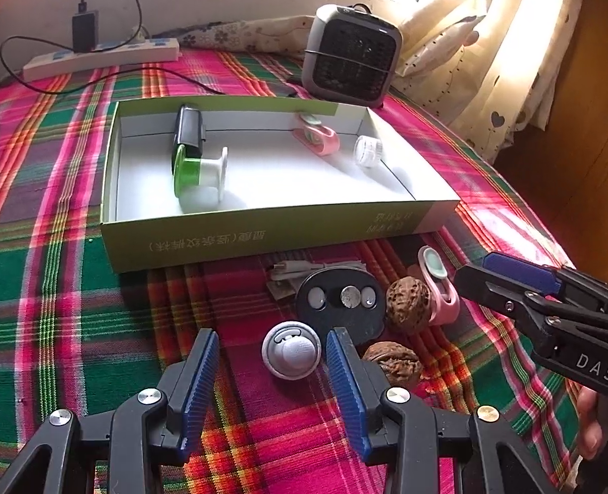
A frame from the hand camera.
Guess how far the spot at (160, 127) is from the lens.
22.6 cm
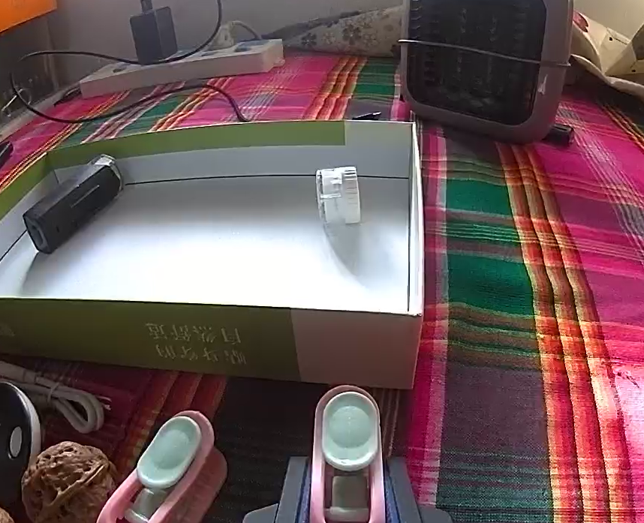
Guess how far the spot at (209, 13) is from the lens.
56.4 cm
